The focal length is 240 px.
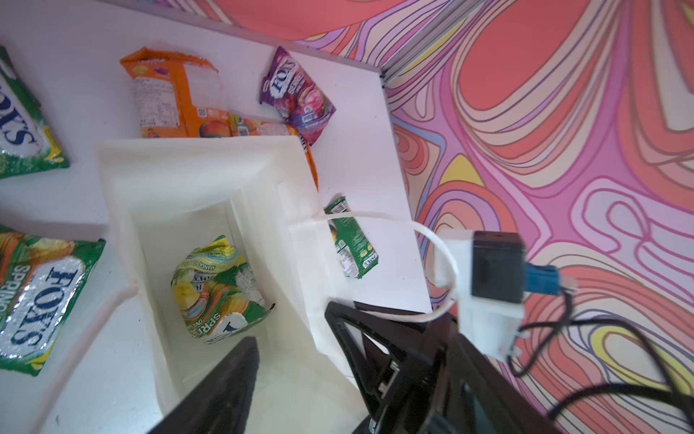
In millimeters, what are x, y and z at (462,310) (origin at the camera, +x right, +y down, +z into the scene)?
(64, 52, 138)

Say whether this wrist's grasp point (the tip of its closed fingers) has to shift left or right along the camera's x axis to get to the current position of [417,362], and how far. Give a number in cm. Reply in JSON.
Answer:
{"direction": "right", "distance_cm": 4.3}

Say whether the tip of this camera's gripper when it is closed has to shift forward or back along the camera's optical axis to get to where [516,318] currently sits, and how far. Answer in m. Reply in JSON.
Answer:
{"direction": "forward", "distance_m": 0.037}

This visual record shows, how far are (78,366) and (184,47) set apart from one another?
1.433 feet

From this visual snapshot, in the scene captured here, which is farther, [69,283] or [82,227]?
[82,227]

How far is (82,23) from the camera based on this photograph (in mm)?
327

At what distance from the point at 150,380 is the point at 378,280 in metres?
0.413

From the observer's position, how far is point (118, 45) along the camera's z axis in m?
0.346

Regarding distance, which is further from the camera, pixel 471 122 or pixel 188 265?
pixel 471 122

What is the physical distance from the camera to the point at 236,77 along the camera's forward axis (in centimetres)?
44.1

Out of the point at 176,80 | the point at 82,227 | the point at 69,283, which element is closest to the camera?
the point at 69,283

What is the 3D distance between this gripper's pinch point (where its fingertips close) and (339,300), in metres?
0.109

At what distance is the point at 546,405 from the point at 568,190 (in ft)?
1.445

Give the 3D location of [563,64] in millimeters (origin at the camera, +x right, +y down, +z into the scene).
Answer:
(384, -251, 436)

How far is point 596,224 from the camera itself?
1.409 feet

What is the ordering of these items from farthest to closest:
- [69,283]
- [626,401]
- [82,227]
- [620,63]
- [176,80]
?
[626,401] → [620,63] → [176,80] → [82,227] → [69,283]

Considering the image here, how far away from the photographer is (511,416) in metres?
0.060

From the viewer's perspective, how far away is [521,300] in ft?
0.421

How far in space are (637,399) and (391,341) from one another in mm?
594

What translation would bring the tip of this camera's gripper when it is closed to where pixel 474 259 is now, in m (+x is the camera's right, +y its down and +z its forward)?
(0.068, -0.028, 0.036)

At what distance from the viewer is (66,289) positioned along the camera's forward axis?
0.858 feet

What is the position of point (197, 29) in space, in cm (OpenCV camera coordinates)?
(-26.1, -29.4, 41.4)

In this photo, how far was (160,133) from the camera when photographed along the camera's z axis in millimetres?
325

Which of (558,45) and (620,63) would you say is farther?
(558,45)

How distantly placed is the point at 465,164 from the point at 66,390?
745 millimetres

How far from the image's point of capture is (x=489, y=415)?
0.069 metres

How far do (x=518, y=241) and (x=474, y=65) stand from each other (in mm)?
573
